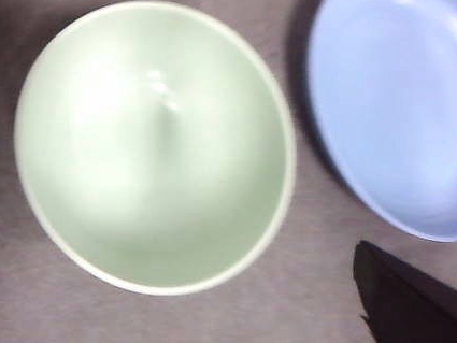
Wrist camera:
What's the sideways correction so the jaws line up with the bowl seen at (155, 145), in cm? 1.3 cm to the left
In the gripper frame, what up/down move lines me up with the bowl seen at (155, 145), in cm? 2.9 cm down
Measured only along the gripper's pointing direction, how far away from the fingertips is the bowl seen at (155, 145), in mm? 154 mm
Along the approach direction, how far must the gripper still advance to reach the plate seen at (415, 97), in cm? 24.0 cm
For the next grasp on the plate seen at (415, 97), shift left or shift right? Right
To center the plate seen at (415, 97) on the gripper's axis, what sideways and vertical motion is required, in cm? 17.3 cm to the right / 2.4 cm down
